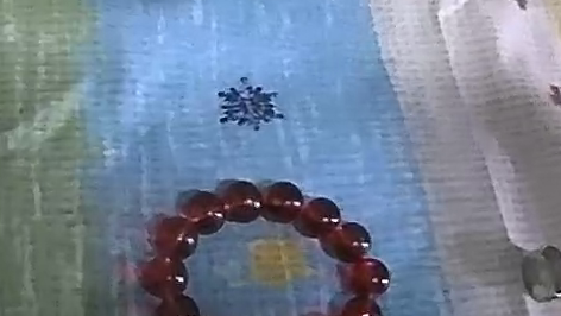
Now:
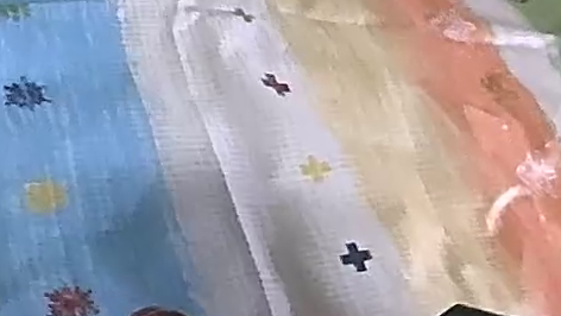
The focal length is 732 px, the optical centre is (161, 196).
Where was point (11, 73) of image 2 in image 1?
[226, 70]
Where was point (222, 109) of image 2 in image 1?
[503, 135]
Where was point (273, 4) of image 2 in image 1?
out of view
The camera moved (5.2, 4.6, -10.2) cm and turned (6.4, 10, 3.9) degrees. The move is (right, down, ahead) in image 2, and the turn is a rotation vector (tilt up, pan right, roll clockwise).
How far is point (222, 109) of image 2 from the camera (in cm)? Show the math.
Same point in image 1: (503, 135)
Lens distortion: too large to triangulate
Estimated depth: about 38.8 cm
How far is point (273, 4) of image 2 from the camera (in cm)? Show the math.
Same point in image 1: out of view, so can't triangulate
Estimated depth: about 45.4 cm
